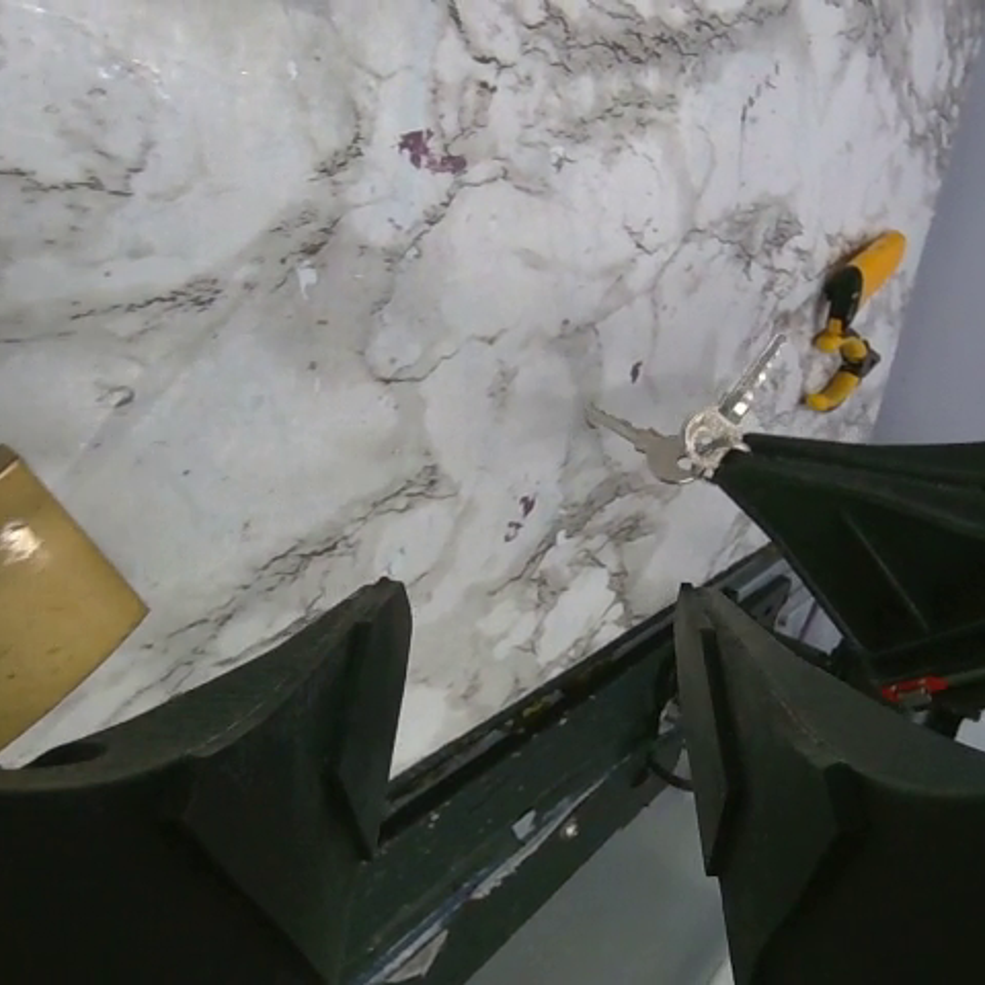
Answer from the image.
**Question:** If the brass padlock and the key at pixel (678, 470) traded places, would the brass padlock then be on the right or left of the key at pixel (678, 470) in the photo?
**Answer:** Right

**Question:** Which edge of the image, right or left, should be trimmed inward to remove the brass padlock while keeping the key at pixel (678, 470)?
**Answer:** Left

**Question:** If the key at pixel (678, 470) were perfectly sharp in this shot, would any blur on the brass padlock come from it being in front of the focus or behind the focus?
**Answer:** In front of the focus

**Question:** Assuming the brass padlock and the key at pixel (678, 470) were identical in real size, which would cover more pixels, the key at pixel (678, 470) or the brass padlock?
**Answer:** The brass padlock

